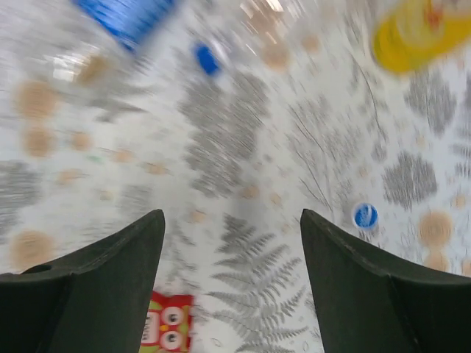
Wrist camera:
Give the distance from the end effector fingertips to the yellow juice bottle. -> About 22.4 cm
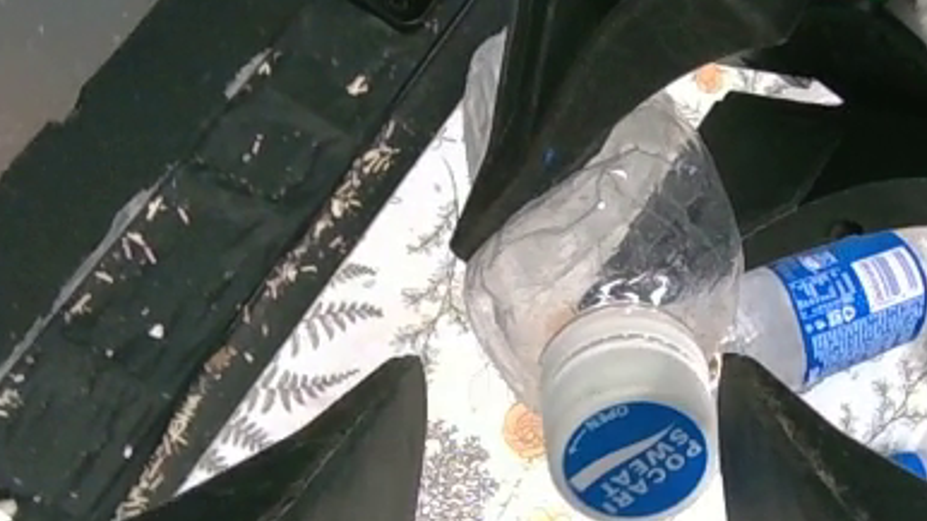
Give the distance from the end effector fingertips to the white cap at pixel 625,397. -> About 1.0 cm
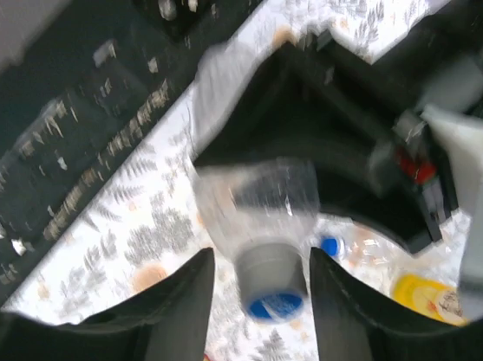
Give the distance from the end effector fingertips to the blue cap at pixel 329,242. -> About 35.3 cm
